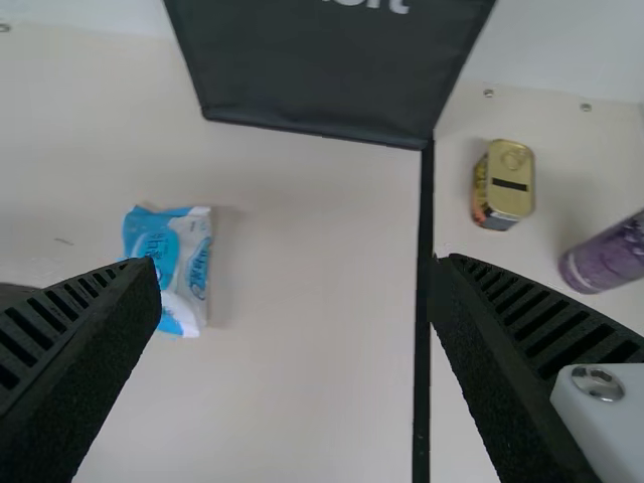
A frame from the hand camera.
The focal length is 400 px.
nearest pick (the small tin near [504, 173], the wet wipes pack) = wet wipes pack
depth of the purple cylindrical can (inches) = 15.7
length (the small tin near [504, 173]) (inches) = 4.3
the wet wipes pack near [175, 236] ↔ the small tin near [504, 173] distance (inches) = 14.6
